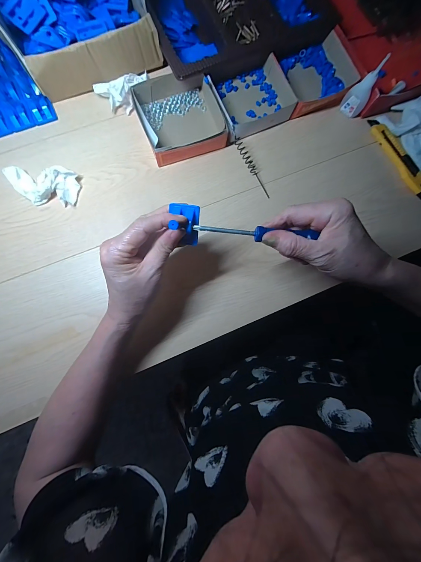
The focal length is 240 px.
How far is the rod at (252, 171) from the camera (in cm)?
38.5
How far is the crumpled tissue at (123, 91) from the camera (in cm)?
38.2
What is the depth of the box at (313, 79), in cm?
40.5
